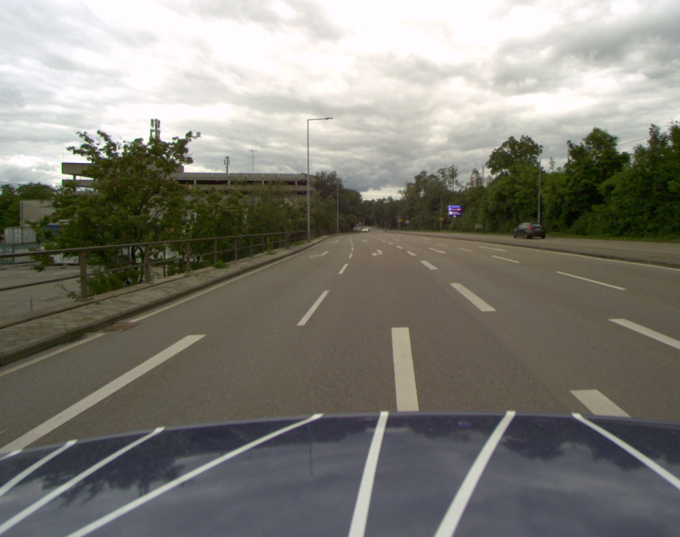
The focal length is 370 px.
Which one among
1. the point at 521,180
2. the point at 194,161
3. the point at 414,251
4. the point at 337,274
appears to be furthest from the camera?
the point at 521,180

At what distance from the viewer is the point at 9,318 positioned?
28.7 metres

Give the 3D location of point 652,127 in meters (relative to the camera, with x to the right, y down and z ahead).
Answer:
(21.46, -9.54, 22.32)

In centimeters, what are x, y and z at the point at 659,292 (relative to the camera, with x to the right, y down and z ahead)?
(697, 55, 747)

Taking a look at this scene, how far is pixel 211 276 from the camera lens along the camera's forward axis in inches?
491

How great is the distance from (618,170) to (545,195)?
21.3 feet

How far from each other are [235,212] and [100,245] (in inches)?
186

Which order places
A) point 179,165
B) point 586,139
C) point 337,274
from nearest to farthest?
point 337,274 → point 179,165 → point 586,139

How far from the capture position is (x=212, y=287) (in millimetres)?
10911

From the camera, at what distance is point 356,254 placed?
21091 mm

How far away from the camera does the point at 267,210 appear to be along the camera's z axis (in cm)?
2446

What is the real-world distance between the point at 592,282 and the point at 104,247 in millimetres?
15945

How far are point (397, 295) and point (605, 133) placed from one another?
32.3 meters

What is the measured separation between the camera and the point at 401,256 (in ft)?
60.9

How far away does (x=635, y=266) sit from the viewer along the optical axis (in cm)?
1113

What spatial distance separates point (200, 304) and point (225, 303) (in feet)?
1.71

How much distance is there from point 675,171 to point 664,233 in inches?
163

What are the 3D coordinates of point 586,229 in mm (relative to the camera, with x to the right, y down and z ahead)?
(21836, -3356, 30525)

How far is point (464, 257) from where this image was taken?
53.7 ft

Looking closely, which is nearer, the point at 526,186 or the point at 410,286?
the point at 410,286

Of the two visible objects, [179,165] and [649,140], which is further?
[649,140]

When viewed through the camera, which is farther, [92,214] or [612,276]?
[92,214]

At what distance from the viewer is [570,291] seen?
26.2 ft
